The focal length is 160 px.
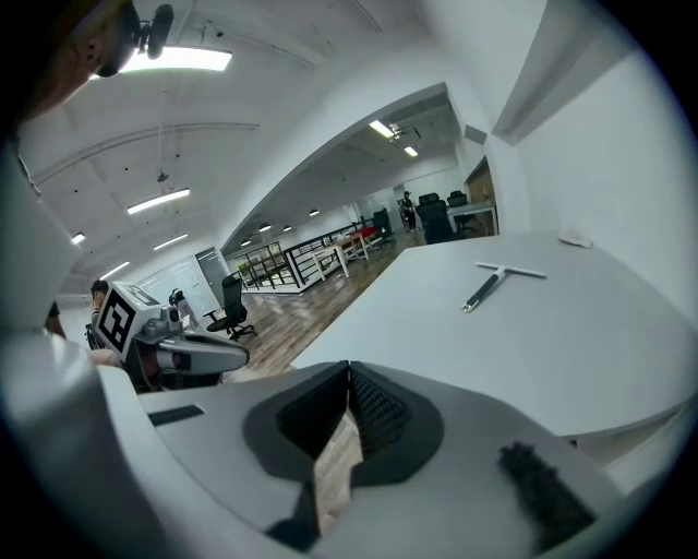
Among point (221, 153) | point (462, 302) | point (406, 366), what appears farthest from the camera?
point (221, 153)

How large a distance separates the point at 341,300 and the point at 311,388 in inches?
100.80

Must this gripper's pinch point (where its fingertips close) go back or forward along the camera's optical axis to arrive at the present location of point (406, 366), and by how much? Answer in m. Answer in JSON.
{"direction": "forward", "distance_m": 0.186}

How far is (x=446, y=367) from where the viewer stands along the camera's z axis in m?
0.252

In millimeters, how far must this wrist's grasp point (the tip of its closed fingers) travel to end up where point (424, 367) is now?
250

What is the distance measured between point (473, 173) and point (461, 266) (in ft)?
12.421

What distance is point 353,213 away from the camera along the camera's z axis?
5129mm

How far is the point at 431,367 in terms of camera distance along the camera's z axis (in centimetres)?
26.7

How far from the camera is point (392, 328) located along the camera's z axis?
1.372 ft

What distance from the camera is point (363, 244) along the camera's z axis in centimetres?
409.2

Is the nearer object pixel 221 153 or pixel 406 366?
pixel 406 366

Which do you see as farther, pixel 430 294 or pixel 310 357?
pixel 430 294

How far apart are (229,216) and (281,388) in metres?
5.445

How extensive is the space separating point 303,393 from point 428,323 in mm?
383

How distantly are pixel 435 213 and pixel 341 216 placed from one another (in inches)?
133.02

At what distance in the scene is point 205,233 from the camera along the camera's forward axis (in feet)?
14.765

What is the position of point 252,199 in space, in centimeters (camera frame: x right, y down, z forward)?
(-207.1, -169.2, 298.9)

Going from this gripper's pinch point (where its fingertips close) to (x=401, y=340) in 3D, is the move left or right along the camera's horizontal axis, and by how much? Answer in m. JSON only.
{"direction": "right", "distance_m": 0.129}

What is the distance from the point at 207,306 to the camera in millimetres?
4791

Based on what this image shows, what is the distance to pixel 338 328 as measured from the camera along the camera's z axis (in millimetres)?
506

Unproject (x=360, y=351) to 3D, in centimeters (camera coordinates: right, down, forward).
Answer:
(2.5, 17.6, 38.1)

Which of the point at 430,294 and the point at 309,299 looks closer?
the point at 430,294

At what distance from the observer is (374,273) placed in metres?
3.255

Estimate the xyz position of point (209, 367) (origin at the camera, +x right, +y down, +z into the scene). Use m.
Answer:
(-0.159, 0.100, 0.139)

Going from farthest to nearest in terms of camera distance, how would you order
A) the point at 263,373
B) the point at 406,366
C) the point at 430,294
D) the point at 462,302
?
the point at 263,373 > the point at 430,294 > the point at 462,302 > the point at 406,366

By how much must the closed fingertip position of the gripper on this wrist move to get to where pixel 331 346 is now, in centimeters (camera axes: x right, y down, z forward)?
(-4.6, 13.4, 32.7)

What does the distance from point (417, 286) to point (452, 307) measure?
0.610ft
